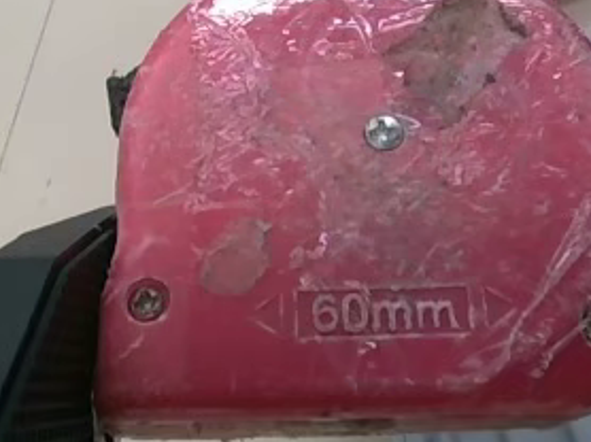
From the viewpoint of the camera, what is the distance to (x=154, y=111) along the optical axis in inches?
3.63

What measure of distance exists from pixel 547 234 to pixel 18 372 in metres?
0.051

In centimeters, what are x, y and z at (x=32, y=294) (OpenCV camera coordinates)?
(-2.4, 0.7, 7.8)

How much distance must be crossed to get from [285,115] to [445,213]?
20 millimetres

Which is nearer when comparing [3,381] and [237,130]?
[3,381]

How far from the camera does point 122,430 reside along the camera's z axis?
0.084 m

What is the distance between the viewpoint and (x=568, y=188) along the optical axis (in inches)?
3.37

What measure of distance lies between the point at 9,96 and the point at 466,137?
38.3cm

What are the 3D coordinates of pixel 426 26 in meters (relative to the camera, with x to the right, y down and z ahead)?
(0.015, -0.023, 0.095)

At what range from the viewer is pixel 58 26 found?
45.6cm

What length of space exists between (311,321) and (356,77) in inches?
1.12

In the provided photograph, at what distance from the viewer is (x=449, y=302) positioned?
0.269 feet

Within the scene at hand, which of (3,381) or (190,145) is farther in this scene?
(190,145)

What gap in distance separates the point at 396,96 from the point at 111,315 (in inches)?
1.50

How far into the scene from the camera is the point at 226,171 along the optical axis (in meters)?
0.088

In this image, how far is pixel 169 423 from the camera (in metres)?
0.082

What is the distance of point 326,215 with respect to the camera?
0.282ft

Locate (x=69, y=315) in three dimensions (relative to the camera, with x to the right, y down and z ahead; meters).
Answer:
(-0.022, 0.009, 0.081)

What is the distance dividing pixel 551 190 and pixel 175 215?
0.039 meters

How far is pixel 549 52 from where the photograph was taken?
93 mm
